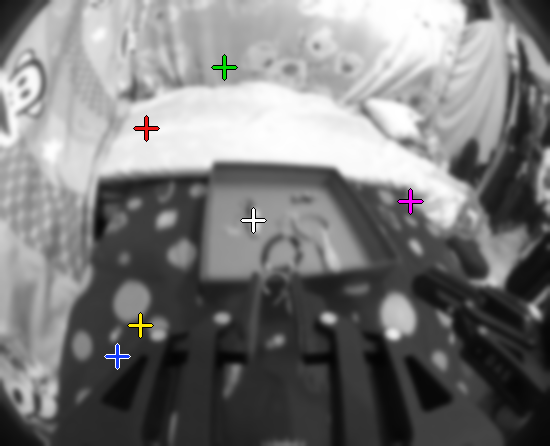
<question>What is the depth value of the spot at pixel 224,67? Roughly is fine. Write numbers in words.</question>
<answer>Eighty-three centimetres</answer>
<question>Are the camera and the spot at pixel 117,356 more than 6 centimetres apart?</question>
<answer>Yes</answer>
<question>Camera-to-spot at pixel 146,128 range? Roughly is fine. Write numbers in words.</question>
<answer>Forty-five centimetres</answer>
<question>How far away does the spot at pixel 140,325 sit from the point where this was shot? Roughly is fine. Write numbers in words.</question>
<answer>Eighteen centimetres</answer>
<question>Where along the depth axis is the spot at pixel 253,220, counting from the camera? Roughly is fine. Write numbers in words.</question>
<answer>Thirty-one centimetres</answer>
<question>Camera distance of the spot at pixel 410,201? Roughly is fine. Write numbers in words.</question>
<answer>Forty-seven centimetres</answer>
